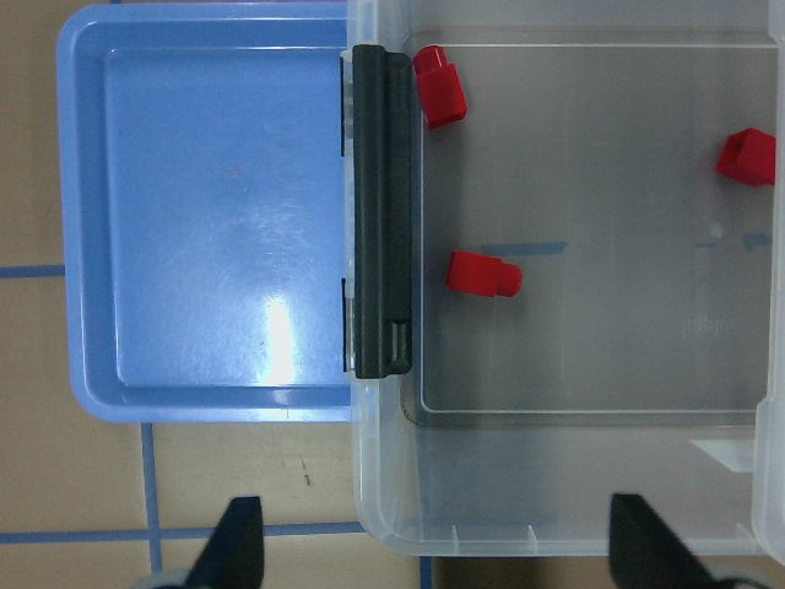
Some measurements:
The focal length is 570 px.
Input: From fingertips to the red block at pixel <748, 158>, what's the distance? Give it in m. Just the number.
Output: 0.426
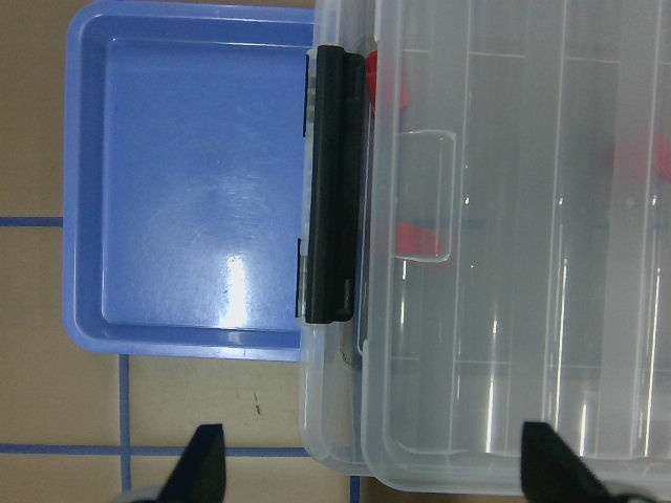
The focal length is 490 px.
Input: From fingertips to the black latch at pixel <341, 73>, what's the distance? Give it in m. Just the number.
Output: 0.233
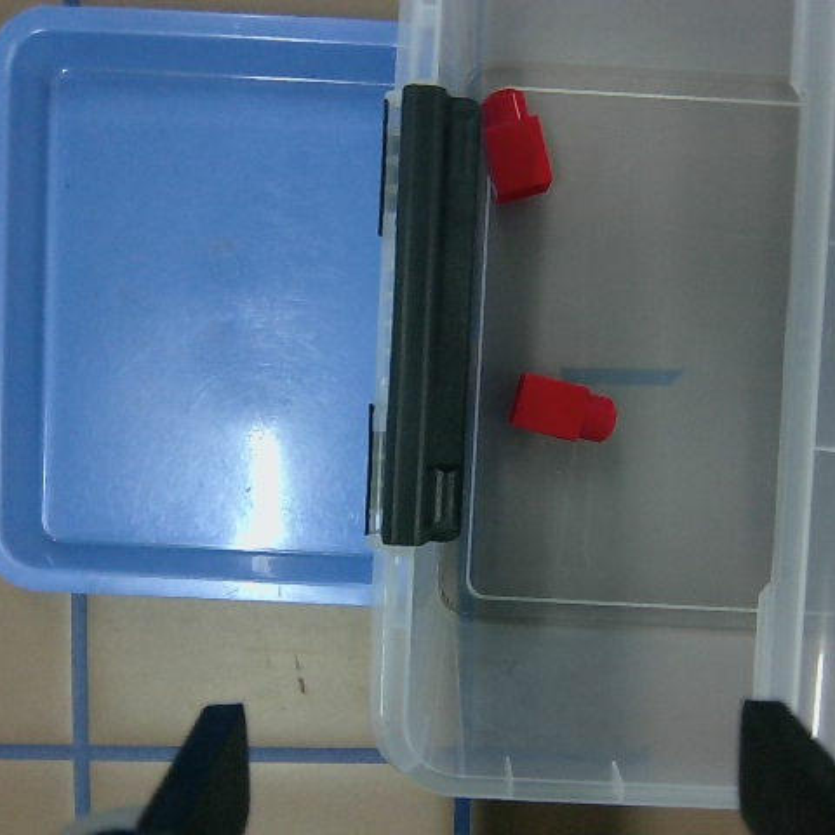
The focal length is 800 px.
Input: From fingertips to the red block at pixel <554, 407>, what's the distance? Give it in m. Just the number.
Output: 0.302
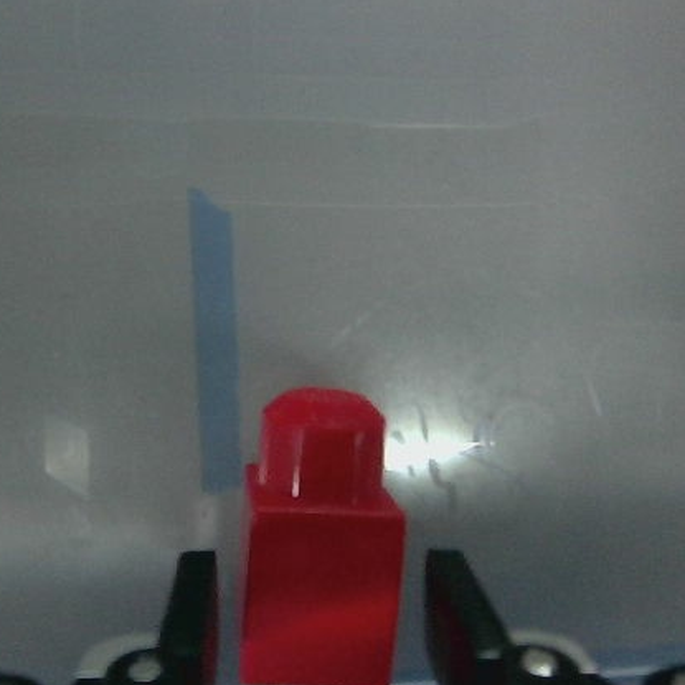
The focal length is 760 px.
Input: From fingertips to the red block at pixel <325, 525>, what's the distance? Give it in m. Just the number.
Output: 0.017
